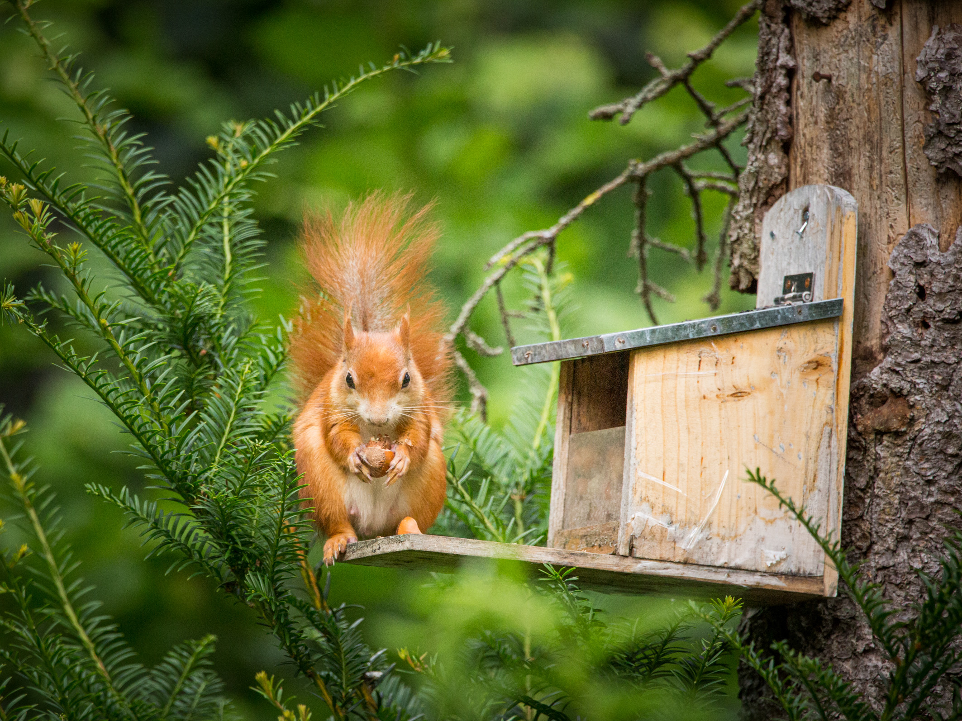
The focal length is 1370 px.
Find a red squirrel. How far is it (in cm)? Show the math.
Location: (370, 372)
Edge pixels: (370, 196), (370, 536)
Apparent size = 536 - 196 = 340 px
Real size ≈ 25.3 cm
Distance = focal length · real size / apparent size = 1370 · 25.3 / 340 = 101.9 cm
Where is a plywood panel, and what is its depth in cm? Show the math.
Location: (831, 281)
Edge pixels: (808, 186), (834, 592)
Apparent size = √((834 - 808)² + (592 - 186)²) = 407 px
Real size ≈ 28.2 cm
Distance = focal length · real size / apparent size = 1370 · 28.2 / 407 = 94.9 cm
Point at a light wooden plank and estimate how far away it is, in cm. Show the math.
Location: (589, 569)
Edge pixels: (350, 546), (820, 592)
Apparent size = √((820 - 350)² + (592 - 546)²) = 472 px
Real size ≈ 29.9 cm
Distance = focal length · real size / apparent size = 1370 · 29.9 / 472 = 86.8 cm
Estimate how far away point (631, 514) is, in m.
0.89
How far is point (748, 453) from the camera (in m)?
0.90
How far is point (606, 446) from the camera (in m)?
1.00
